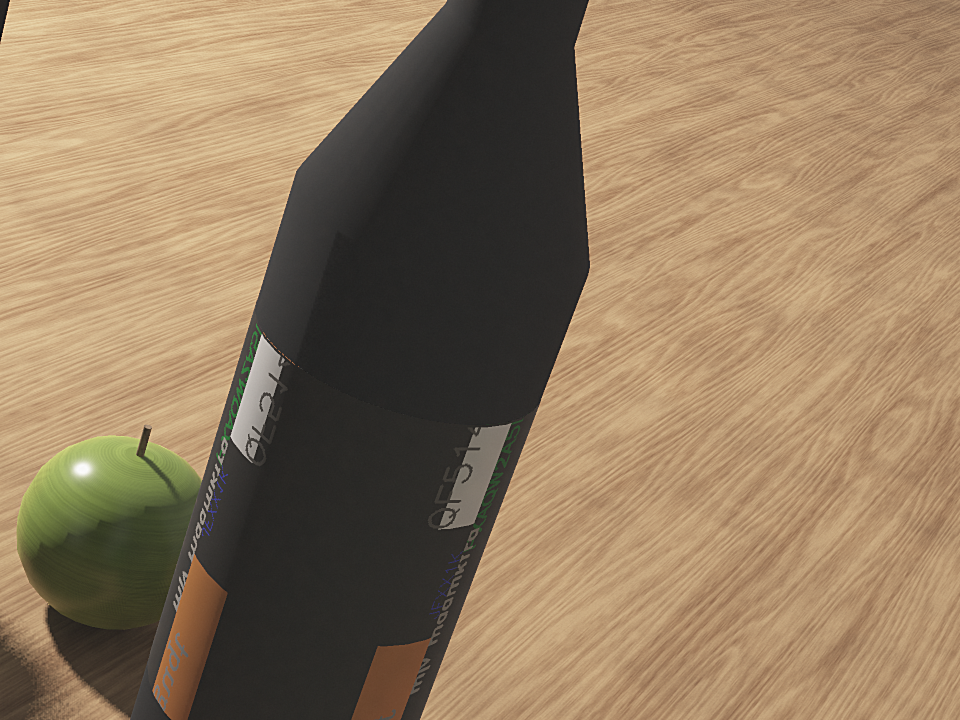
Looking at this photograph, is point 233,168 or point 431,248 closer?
point 431,248

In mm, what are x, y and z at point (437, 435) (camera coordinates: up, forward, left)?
(-18, 451, 10)

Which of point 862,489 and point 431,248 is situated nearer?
point 431,248

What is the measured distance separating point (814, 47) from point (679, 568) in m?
1.078

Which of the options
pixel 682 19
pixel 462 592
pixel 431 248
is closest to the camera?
pixel 431 248

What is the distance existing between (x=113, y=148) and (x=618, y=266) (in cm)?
28.0

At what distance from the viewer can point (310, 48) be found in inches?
48.14

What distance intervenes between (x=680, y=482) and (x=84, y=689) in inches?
13.10

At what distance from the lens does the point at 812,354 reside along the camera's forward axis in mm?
1017

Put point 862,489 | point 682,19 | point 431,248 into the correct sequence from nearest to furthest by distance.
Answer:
1. point 431,248
2. point 862,489
3. point 682,19

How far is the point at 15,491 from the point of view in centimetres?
64.6

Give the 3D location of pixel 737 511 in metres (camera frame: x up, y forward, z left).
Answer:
(-0.065, 0.815, -0.110)

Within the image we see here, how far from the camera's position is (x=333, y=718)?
0.484 m

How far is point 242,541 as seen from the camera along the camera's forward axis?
0.471 metres

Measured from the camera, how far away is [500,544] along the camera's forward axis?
0.722 meters

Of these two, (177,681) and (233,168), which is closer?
(177,681)

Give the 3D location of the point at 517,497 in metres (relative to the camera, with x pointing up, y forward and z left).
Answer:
(-0.055, 0.761, -0.015)

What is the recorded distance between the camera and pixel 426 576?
47.3 cm

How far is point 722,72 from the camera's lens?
1.533 meters

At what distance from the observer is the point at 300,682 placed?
0.478 m

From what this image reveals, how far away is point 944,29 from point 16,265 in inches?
57.44

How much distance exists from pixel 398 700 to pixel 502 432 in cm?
8.2

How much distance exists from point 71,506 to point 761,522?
1.141ft
